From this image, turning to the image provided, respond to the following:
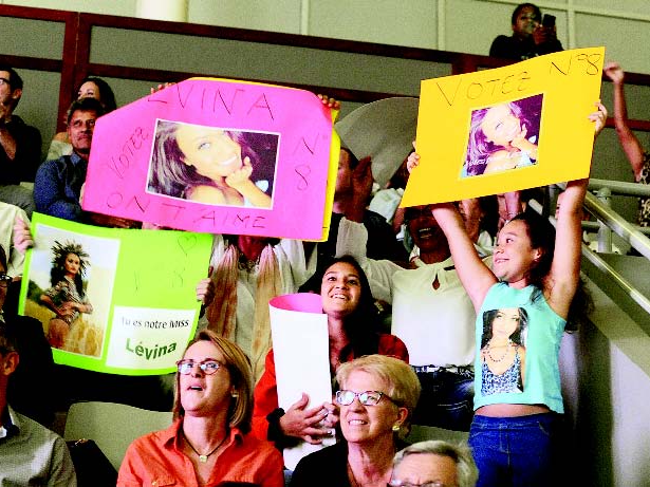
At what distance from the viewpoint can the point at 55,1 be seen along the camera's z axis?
6.43m

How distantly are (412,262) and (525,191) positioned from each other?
0.72 m

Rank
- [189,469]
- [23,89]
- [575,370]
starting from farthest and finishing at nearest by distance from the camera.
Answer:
1. [23,89]
2. [575,370]
3. [189,469]

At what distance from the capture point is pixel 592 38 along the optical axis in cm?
719

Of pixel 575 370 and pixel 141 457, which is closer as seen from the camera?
pixel 141 457

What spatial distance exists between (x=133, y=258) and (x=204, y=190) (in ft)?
1.02

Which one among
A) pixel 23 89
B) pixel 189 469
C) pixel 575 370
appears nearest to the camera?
pixel 189 469

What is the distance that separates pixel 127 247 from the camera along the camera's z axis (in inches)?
118

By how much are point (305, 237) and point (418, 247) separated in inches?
24.9

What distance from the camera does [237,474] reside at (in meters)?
2.31

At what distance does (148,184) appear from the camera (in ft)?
9.94

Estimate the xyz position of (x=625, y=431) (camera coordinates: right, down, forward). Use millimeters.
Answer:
(801, 502, 2507)

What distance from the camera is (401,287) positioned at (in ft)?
10.4

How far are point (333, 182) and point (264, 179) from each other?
8.8 inches

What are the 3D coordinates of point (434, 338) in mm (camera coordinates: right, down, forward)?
(353, 306, 3015)

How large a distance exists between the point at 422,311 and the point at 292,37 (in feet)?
7.03

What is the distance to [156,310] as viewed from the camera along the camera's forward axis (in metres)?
2.94

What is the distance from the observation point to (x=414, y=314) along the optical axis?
3.08 metres

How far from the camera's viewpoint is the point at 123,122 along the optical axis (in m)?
3.11

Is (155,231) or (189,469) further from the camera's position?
(155,231)

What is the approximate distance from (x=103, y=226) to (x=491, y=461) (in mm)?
1526

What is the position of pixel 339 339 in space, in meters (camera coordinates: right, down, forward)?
(0.04, 0.28, 2.76)
